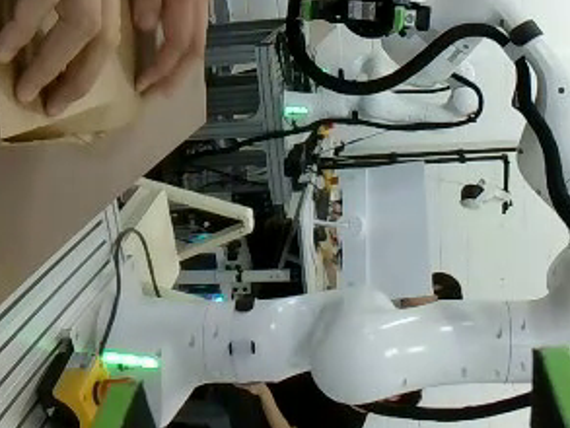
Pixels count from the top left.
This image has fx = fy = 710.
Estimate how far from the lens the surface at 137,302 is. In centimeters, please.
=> about 93.7 cm
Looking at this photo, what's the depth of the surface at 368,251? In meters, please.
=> about 2.808 m
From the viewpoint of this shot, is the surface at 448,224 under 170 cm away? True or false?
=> false
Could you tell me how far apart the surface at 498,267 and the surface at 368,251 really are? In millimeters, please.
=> about 1090 mm
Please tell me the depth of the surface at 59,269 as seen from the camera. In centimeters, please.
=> about 82.2 cm
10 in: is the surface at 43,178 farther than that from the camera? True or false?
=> true
